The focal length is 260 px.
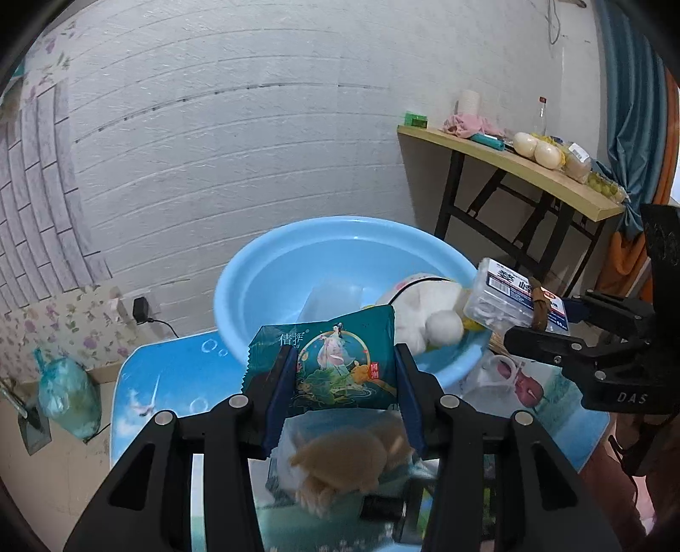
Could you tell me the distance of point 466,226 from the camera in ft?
3.482

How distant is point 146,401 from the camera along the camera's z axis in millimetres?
205

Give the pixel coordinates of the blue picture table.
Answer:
(170, 382)

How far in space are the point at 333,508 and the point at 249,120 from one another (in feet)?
2.245

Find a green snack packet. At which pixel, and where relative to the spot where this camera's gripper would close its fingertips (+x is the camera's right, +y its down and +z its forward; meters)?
(336, 363), offset (-0.002, -0.001, -0.023)

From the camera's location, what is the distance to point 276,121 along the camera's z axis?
519 millimetres

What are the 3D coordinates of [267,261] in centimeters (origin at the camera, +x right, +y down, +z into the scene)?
(-8.4, -2.5, 28.5)

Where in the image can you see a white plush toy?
[429,310]

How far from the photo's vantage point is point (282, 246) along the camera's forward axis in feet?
0.987

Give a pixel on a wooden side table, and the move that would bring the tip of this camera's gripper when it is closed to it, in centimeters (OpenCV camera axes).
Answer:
(531, 170), offset (34.5, -24.1, 21.6)

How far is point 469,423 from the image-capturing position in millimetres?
61

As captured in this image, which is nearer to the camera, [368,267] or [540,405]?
[540,405]

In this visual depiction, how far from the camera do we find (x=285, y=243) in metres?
0.303

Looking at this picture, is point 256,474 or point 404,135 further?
point 404,135

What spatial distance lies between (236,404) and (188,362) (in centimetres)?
23.8

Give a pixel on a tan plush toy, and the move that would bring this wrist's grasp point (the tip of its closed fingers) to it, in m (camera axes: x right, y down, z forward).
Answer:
[340,463], offset (0.000, 0.071, -0.003)

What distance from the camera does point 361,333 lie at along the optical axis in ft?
0.379

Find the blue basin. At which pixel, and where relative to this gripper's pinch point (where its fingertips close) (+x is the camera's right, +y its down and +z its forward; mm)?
[272, 272], offset (-78, -48, 159)

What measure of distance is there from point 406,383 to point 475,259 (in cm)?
136.9

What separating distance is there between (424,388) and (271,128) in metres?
0.632

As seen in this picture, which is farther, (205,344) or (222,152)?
(222,152)

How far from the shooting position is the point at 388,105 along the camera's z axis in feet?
1.950

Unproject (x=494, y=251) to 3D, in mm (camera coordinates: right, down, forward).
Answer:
(884, -189, 1313)
